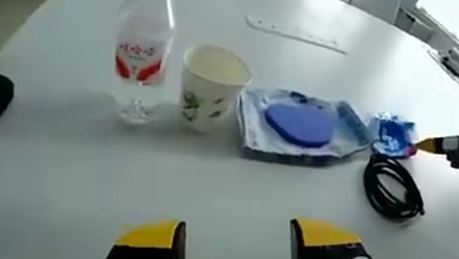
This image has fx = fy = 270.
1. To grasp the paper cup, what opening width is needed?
58 mm
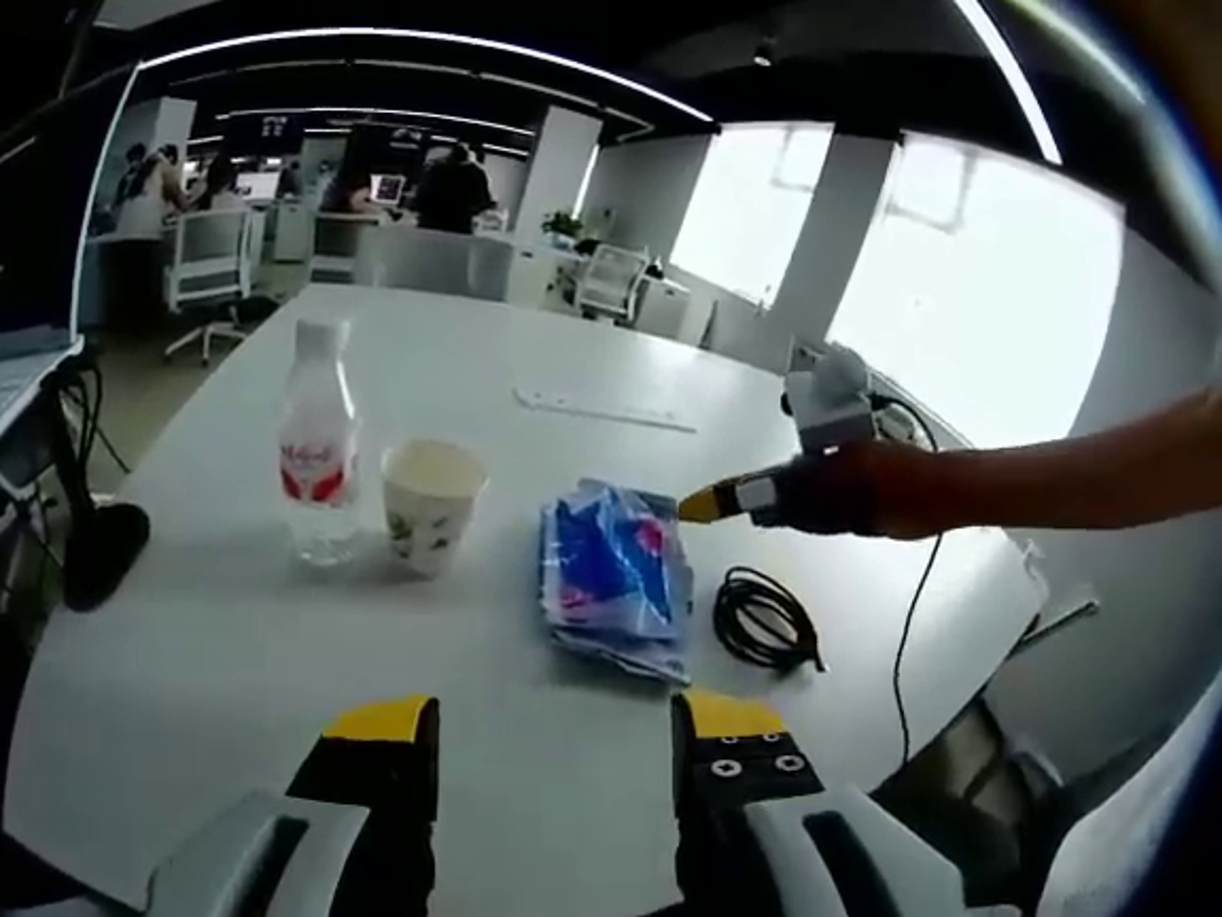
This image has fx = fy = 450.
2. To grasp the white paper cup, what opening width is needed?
58 mm
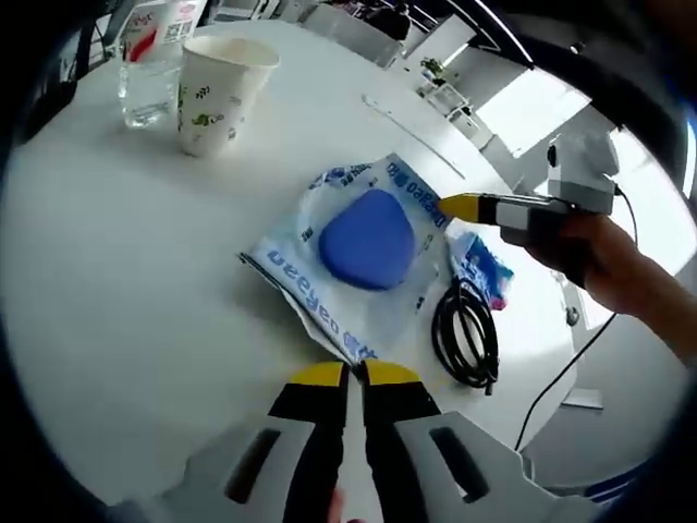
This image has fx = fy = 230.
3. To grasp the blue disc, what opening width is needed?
67 mm
